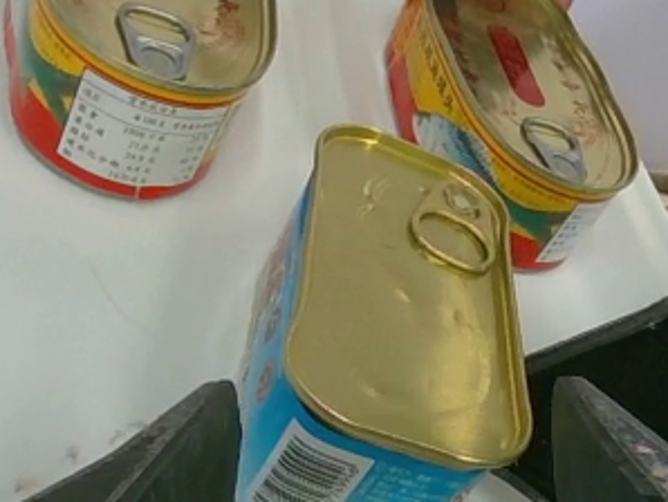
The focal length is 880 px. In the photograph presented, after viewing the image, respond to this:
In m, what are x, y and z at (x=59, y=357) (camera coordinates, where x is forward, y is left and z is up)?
(0.207, 0.063, -0.025)

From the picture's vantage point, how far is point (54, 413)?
196mm

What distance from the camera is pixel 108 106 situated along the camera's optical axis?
0.749 ft

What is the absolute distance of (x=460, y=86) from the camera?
0.290 m

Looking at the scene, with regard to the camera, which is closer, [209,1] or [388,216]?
[388,216]

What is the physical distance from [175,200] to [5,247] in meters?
0.053

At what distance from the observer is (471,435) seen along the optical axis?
0.166 metres

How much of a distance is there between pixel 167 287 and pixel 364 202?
6.6cm

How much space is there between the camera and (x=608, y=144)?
12.02 inches

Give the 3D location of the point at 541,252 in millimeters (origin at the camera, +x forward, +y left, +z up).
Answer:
(293, -70, 0)

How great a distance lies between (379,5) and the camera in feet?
1.291

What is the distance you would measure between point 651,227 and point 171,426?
0.890 ft

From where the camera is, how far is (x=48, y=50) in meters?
0.228

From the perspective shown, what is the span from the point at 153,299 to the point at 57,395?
0.039 metres

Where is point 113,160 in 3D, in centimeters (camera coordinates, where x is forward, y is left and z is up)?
(23.9, 5.8, 2.4)

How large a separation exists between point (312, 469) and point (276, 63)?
0.644ft

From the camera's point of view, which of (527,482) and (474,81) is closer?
(527,482)

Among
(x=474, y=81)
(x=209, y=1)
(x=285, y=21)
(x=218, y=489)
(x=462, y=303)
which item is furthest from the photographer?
(x=285, y=21)

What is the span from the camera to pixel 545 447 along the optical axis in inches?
7.92

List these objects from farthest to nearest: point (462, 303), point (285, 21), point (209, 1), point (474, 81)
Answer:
point (285, 21) > point (474, 81) > point (209, 1) > point (462, 303)

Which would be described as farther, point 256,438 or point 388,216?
point 388,216

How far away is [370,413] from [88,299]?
0.306ft

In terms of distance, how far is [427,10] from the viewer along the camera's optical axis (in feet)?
1.051
